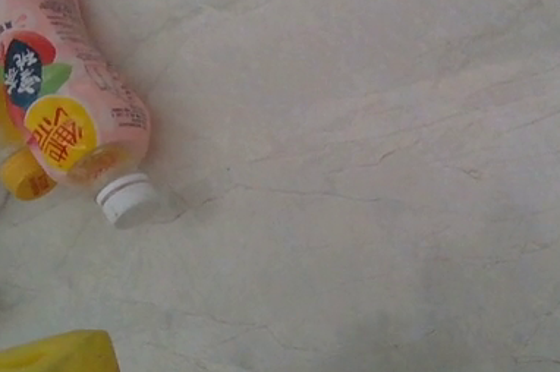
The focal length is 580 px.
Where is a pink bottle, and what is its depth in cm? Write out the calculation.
Position in the image: (88, 126)
Endpoints: (10, 115), (103, 60)
Apparent span = sqrt((103 - 10)^2 + (115 - 60)^2) = 108 px
True span: about 6.0 cm
Depth = focal length * true span / apparent span = 580 * 6.0 / 108 = 32.2 cm
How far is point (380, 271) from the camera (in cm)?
32.7
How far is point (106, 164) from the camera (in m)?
0.33
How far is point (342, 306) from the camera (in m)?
0.33
